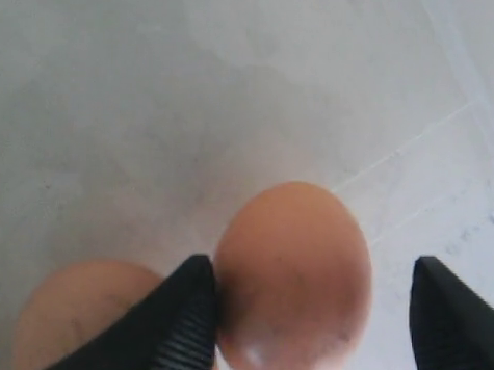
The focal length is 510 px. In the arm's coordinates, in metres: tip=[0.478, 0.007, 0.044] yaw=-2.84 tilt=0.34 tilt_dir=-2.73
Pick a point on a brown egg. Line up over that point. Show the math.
Brown egg: at (292, 260)
Spot straight below the gripper: (315, 291)
Gap right in the image ≈ -0.005 m
Gap up in the image ≈ 0.009 m
Image right, in the arm's axes = (cos(yaw), sin(yaw)) = (cos(-2.84), sin(-2.84)) = (-0.955, -0.297)
Image up, in the arm's axes = (-sin(yaw), cos(yaw)) = (0.297, -0.955)
Move = gap right * image right + gap up * image up = -0.005 * (-0.955, -0.297) + 0.009 * (0.297, -0.955) = (0.007, -0.007) m
New position = tip + move = (0.478, 0.007) + (0.007, -0.007) = (0.485, 0.000) m
Distance to move = sqrt(0.007^2 + (-0.007)^2) = 0.010 m
Lined up before the move (within 0.02 m)? 0.010 < 0.02, so yes
